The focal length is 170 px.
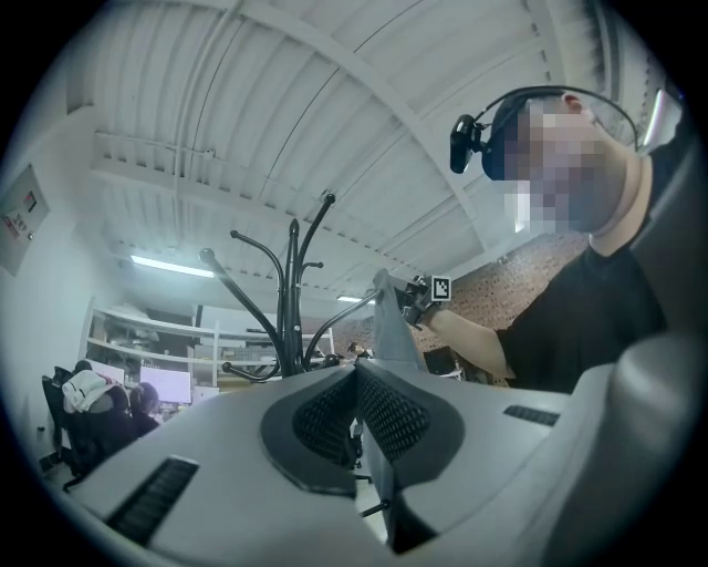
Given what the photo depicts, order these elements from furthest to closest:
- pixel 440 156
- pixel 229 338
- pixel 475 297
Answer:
pixel 475 297 → pixel 229 338 → pixel 440 156

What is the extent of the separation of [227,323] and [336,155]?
15.084 ft

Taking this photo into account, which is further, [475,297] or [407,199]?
[475,297]

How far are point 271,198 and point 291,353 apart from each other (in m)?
1.766

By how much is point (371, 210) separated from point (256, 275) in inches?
87.77

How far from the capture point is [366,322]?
15.621ft

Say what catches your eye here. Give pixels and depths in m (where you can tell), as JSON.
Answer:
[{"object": "garment", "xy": [393, 327]}, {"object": "rack", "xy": [291, 298], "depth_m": 0.330}]

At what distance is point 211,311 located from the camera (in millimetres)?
3580

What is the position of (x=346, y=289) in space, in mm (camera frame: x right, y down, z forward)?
(-221, 191, 3817)

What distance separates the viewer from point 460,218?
2.205m

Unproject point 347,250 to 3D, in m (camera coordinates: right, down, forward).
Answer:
(-0.123, -0.443, 2.376)

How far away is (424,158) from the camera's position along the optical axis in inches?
54.22

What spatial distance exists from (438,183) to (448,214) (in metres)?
0.614

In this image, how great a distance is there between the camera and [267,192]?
4.719 ft

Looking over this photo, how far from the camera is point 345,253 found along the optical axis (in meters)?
2.430

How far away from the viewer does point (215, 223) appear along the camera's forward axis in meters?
1.558

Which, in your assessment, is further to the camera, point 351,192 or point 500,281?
point 500,281

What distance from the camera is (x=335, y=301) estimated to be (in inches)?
166.47
